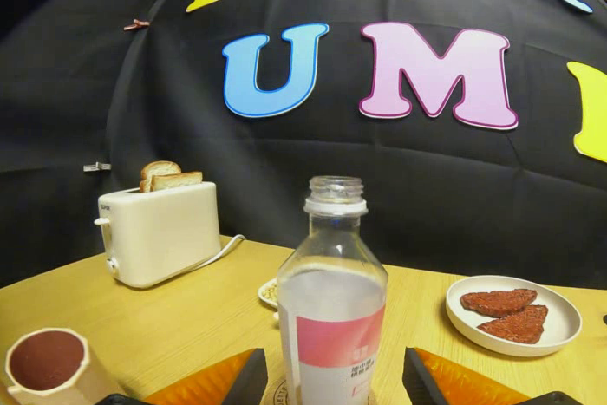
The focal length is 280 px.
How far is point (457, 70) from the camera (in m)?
0.47
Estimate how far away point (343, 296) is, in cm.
12.4
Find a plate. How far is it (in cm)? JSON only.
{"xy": [562, 319], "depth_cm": 29.1}
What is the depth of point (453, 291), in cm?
37.7
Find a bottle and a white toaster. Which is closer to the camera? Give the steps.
Bottle: at (330, 282), depth ≈ 12.4 cm
White toaster: at (161, 234), depth ≈ 40.8 cm
Compare the depths: 12.4 < 40.8
Closer: bottle
